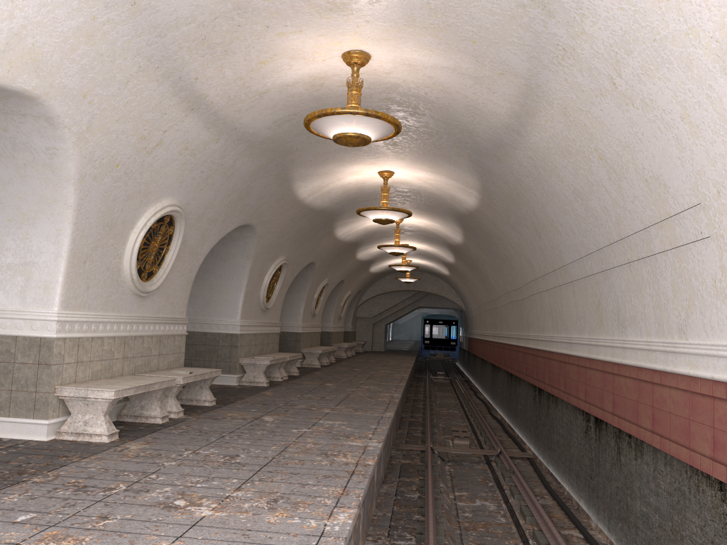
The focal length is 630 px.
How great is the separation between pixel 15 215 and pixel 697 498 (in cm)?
647

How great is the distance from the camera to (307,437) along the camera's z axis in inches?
268

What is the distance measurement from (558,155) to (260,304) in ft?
26.9

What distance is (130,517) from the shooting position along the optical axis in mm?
3820

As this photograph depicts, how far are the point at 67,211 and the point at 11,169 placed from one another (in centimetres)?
60

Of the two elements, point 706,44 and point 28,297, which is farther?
point 28,297

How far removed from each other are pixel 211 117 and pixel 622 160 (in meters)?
4.26

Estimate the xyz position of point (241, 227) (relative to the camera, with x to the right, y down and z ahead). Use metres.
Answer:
(-2.12, -0.78, 10.94)

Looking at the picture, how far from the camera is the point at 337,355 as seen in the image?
2387cm

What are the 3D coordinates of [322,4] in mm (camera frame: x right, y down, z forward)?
(-356, -2335, 5486)

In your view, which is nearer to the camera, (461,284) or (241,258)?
(241,258)

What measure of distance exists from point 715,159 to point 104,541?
4.25 metres

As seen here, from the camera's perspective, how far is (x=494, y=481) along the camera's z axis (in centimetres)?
999

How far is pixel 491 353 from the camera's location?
64.1ft

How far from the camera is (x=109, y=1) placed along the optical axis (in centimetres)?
457

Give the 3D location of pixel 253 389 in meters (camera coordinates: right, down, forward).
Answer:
(-1.99, 2.11, 11.38)

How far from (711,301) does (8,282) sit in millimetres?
6171

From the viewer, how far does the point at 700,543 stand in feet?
15.7

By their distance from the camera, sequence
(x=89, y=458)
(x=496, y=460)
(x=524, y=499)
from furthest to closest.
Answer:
1. (x=496, y=460)
2. (x=524, y=499)
3. (x=89, y=458)

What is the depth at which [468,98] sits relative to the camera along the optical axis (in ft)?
22.8

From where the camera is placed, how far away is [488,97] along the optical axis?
6.60m

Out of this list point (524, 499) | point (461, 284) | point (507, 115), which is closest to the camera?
point (507, 115)
